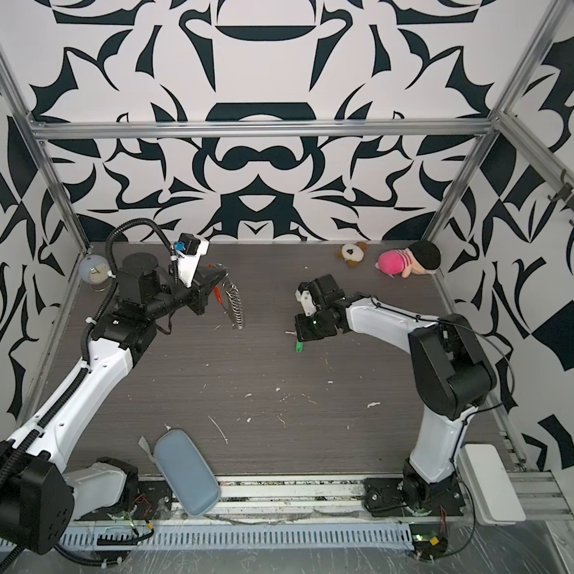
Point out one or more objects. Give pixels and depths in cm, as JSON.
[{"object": "pink doll black hair", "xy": [422, 257], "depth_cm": 112.0}, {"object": "white box on rail", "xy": [494, 500], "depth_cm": 70.6}, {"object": "blue grey glasses case", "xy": [180, 458], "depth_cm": 78.1}, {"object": "brown white plush dog", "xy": [352, 254], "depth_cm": 118.3}]
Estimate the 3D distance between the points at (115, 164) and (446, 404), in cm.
99.0
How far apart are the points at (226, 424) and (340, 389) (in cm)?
30.0
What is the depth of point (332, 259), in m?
1.207
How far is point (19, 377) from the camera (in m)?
0.929
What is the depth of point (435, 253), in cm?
111.7
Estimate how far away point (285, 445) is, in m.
0.832
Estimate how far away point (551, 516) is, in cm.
73.8
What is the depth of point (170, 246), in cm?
62.4
